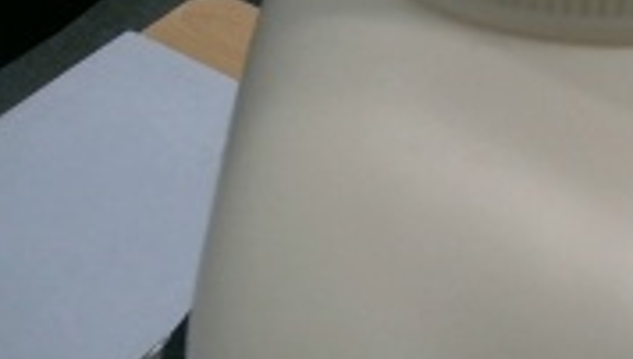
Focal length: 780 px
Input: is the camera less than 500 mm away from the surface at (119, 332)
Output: yes
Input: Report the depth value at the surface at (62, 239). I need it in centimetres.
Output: 42.9 cm
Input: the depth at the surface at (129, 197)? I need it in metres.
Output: 0.443 m
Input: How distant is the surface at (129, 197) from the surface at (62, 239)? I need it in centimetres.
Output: 4.0 cm
